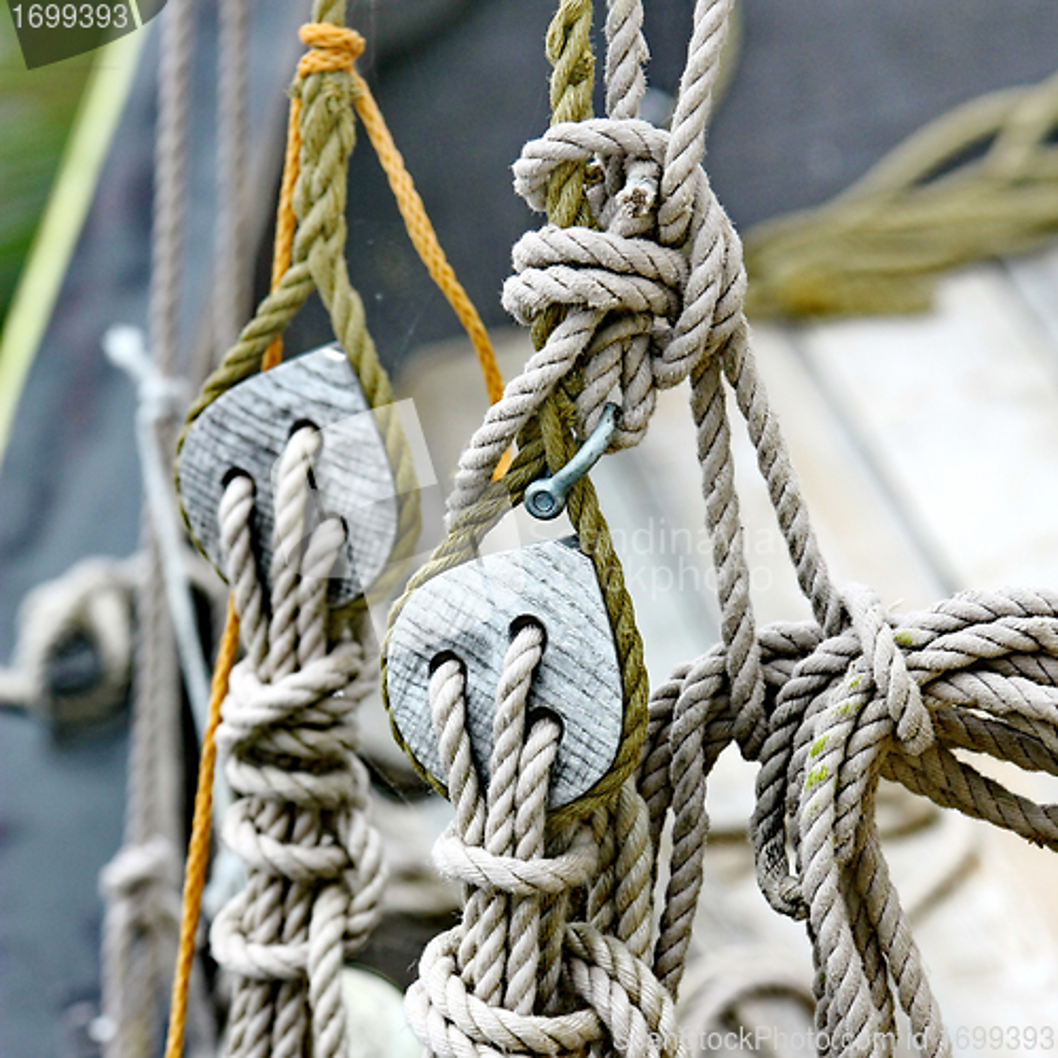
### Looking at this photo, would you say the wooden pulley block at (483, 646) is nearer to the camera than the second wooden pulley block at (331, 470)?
Yes.

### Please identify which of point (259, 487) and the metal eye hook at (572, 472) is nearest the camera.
The metal eye hook at (572, 472).

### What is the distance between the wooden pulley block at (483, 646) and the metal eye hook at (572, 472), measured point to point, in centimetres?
~8.8 cm.

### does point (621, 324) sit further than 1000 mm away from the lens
No.

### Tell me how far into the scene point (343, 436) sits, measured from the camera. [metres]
~0.885 m.

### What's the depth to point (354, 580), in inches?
~35.2 in.

